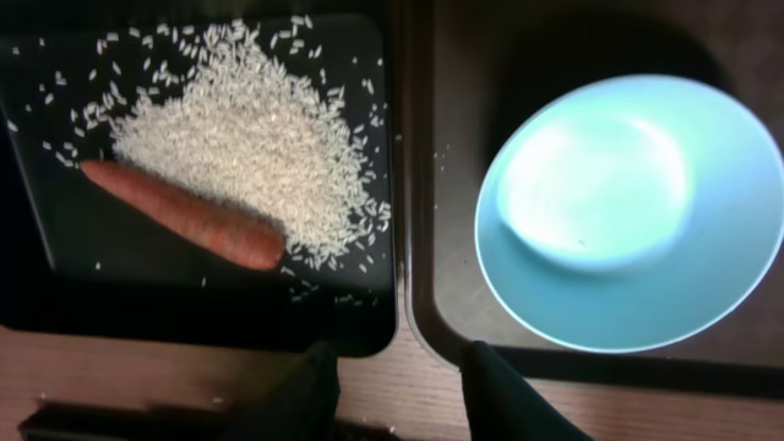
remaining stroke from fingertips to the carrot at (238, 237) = 12.3 cm
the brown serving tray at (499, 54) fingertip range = 15.9 cm
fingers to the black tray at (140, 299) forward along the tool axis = 15.1 cm
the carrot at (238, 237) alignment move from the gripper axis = 8.6 cm to the left, 3.2 cm down
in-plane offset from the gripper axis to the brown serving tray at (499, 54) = 5.1 cm to the right, 6.0 cm up
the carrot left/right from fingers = 8.6 cm to the left
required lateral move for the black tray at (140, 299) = Left
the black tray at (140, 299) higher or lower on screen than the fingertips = Higher
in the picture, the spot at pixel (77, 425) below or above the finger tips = Below
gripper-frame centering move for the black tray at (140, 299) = 17.7 cm to the left, 9.8 cm down
